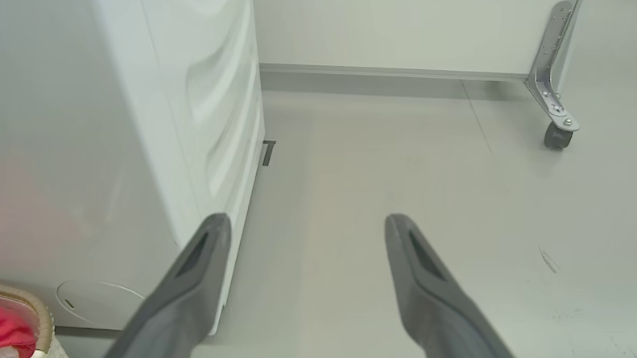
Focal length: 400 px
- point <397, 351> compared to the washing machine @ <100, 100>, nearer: the washing machine @ <100, 100>
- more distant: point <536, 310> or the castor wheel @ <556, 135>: the castor wheel @ <556, 135>
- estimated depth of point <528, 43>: 846 mm
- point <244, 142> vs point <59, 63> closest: point <59, 63>
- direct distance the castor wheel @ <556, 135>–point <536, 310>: 386 mm
